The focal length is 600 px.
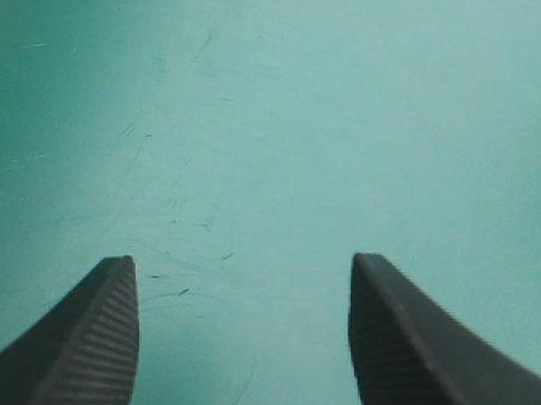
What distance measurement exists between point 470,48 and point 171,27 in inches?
8.62

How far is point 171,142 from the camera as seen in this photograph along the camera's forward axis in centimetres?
38.5

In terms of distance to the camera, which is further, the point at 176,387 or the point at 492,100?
the point at 492,100

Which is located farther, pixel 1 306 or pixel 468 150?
pixel 468 150

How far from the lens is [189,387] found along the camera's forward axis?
35.3 cm

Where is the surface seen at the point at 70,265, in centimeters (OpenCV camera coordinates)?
(-11.8, 3.7, 35.4)

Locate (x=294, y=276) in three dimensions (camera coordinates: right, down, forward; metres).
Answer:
(0.015, 0.045, 0.380)

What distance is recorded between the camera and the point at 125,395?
11.2 centimetres

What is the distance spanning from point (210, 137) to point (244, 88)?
4.3 cm

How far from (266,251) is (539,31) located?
0.892 ft

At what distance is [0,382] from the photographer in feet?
0.253

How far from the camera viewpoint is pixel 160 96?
391 millimetres

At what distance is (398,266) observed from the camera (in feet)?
1.295

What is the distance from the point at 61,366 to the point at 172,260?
28.9 centimetres

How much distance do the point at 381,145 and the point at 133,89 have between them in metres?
0.171

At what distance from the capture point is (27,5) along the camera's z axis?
387mm

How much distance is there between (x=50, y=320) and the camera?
9.4 cm

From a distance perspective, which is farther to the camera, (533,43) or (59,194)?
(533,43)

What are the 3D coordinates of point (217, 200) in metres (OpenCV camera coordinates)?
(-0.033, -0.001, 0.382)

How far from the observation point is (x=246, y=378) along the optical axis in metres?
0.360
